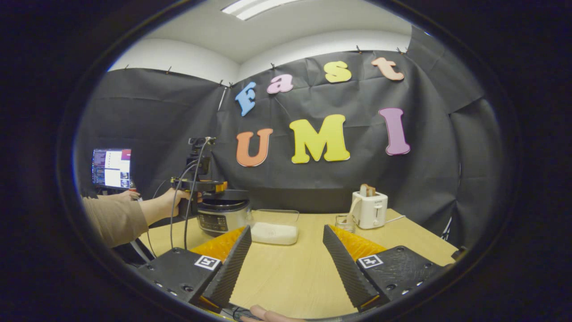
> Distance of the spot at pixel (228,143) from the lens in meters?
1.167
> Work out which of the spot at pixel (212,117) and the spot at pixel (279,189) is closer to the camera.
spot at pixel (279,189)
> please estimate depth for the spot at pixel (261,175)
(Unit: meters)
1.020
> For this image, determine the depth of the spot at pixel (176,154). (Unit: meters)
0.968
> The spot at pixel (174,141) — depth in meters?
0.954
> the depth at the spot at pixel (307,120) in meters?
0.891
